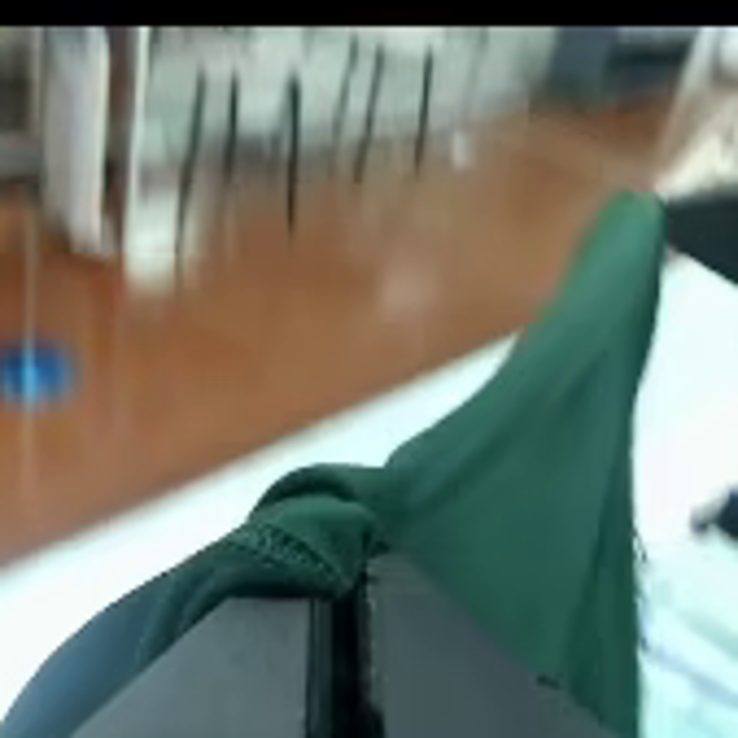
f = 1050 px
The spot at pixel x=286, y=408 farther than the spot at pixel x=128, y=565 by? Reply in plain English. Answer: Depth difference is 1.88 metres.
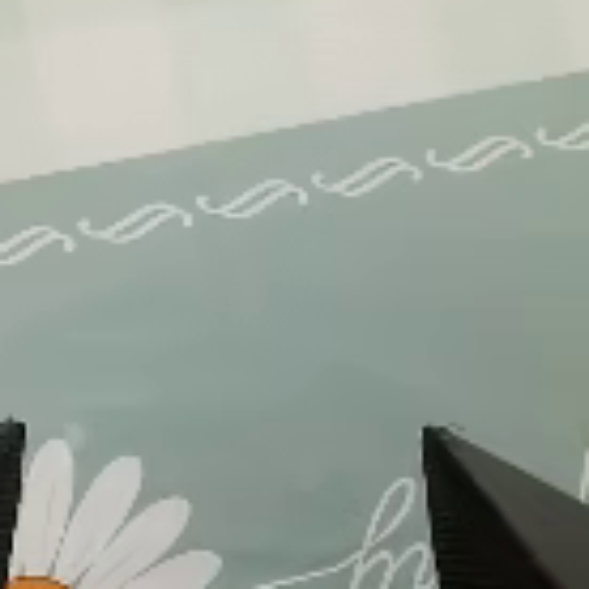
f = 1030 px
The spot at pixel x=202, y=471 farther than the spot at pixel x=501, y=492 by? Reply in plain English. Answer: Depth difference is 0.20 metres.
